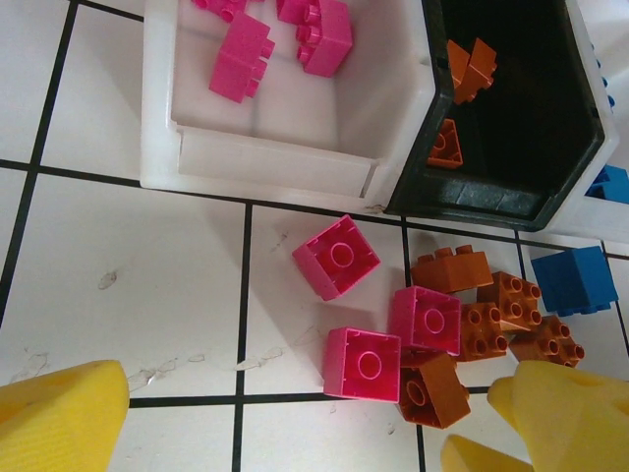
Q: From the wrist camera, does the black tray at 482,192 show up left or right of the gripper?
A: right
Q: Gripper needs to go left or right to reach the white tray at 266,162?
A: left
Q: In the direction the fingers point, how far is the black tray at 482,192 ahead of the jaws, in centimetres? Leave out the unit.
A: 14.3
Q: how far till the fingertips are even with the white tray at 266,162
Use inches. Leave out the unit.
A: 4.1
